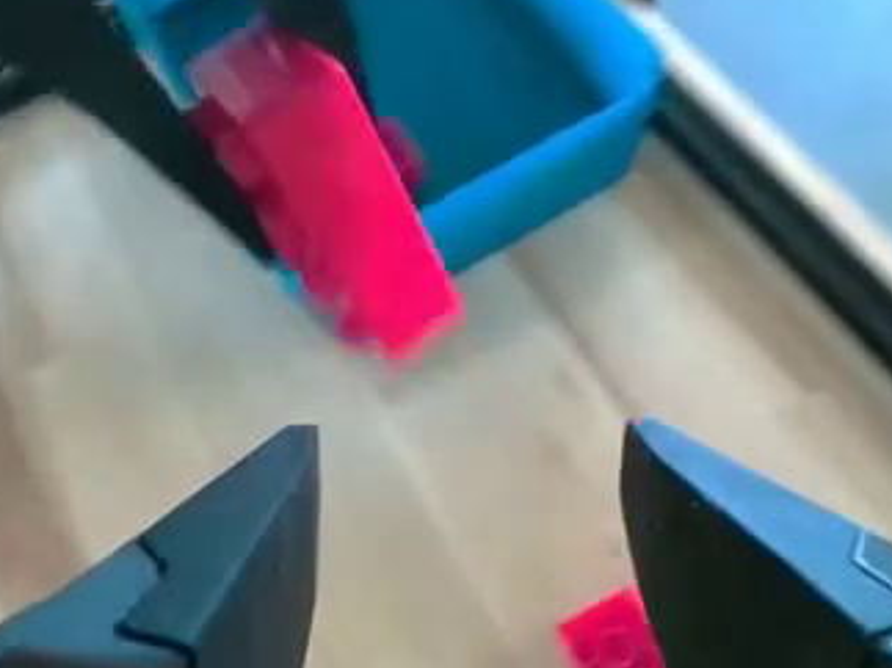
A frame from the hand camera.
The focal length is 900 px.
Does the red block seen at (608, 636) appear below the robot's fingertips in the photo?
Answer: yes
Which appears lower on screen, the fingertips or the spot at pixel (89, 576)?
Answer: the spot at pixel (89, 576)
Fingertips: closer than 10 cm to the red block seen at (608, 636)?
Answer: no
